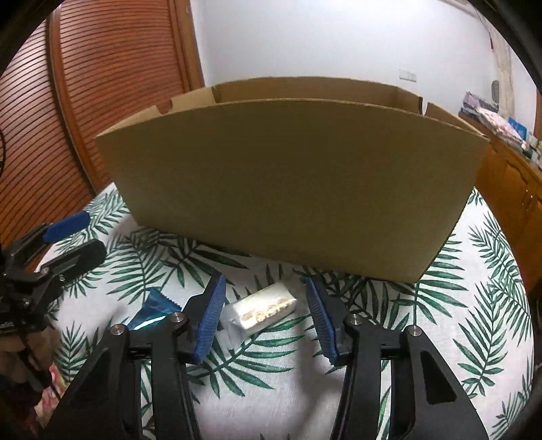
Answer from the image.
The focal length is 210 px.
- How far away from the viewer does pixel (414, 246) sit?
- 10.8 cm from the camera.
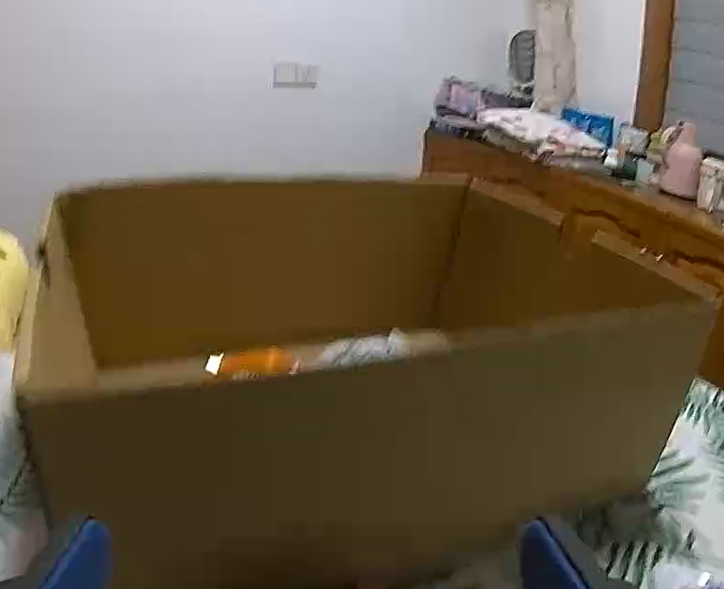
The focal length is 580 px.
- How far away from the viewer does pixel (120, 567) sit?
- 14.9 cm from the camera.
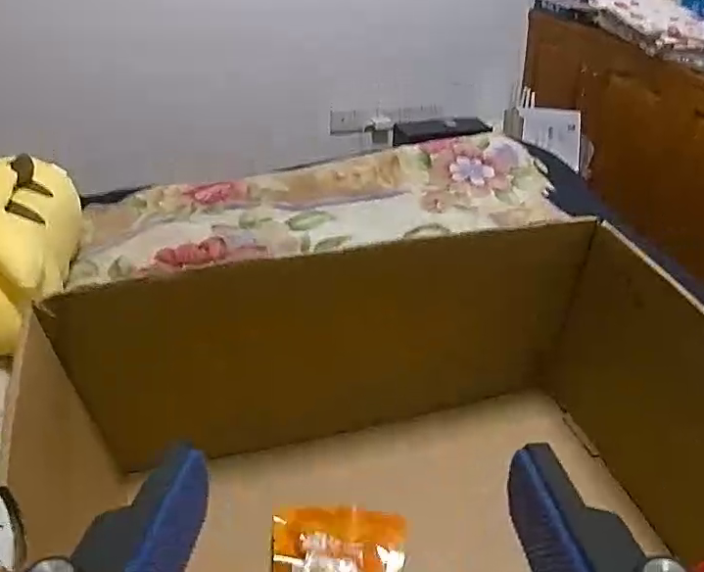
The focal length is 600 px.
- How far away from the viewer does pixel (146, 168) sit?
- 190.7 cm from the camera.
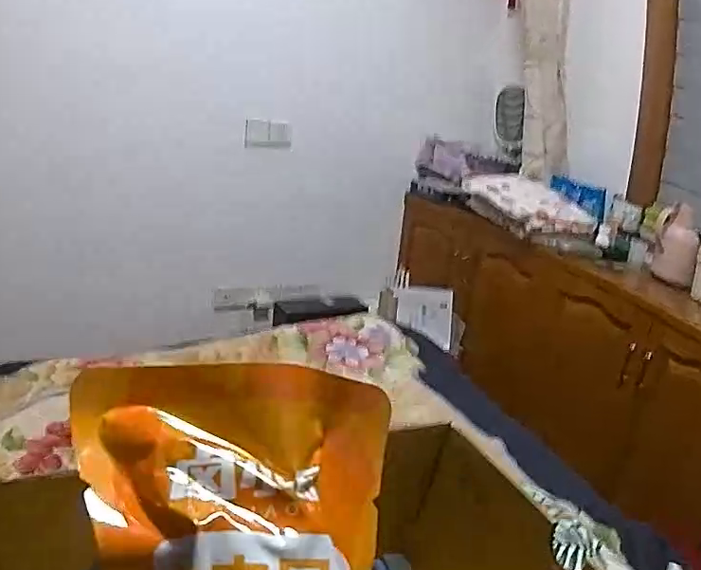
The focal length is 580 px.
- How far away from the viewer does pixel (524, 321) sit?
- 180.8 cm from the camera.
